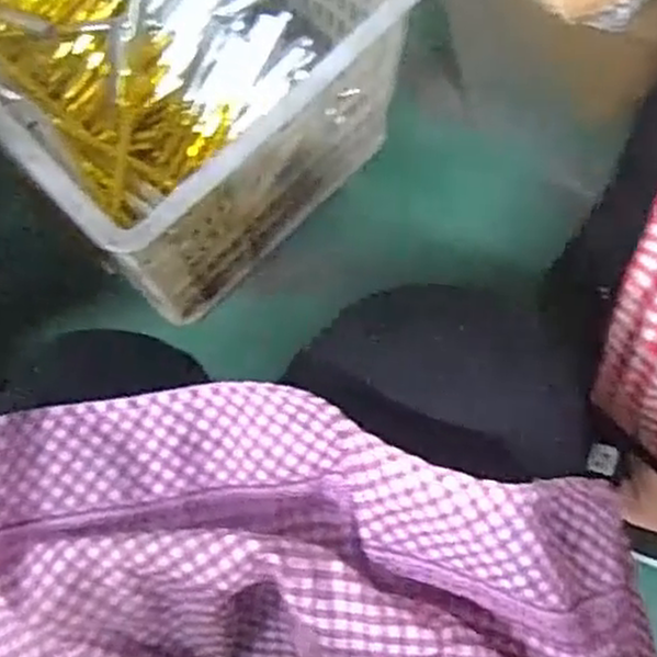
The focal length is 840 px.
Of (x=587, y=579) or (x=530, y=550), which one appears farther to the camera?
(x=587, y=579)

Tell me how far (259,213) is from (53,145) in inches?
7.18

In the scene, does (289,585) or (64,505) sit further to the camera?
(64,505)

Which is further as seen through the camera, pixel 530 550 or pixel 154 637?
pixel 154 637

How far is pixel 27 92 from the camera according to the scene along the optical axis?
2.374ft

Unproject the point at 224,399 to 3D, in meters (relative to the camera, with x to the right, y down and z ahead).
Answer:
(-0.046, 0.030, 0.368)

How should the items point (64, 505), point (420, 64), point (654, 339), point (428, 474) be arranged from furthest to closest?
point (420, 64), point (654, 339), point (64, 505), point (428, 474)

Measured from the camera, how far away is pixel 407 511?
1.074 feet

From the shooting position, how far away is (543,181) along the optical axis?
2.899ft

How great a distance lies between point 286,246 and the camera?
82.2cm

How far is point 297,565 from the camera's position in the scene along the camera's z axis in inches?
12.86

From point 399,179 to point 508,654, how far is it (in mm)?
581

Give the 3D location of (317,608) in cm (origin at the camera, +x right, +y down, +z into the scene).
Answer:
(-0.5, 10.4, 32.8)

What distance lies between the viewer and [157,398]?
36.8 cm

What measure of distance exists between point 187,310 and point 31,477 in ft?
1.42

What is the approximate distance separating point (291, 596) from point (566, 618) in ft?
0.35

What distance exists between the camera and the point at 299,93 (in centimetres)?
58.1

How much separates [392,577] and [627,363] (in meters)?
0.29

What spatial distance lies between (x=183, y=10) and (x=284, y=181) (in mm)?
182

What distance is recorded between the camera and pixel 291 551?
328mm

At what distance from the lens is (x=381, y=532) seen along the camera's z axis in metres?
0.34

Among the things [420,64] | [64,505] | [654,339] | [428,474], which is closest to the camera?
[428,474]

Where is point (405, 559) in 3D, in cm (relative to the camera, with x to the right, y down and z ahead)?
(3.0, 9.0, 34.2)
